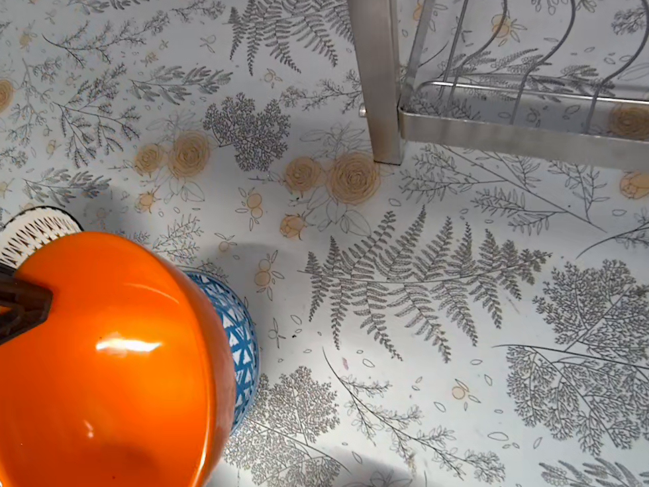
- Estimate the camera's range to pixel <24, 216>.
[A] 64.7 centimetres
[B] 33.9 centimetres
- B
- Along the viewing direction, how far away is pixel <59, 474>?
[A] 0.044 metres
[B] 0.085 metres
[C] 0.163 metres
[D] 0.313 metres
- C
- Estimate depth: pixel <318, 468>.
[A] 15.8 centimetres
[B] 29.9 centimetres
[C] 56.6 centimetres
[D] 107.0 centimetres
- B
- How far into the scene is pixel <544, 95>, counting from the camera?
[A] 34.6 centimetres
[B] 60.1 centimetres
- A
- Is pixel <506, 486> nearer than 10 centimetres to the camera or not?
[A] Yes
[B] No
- B
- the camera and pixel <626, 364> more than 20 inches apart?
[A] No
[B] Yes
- A
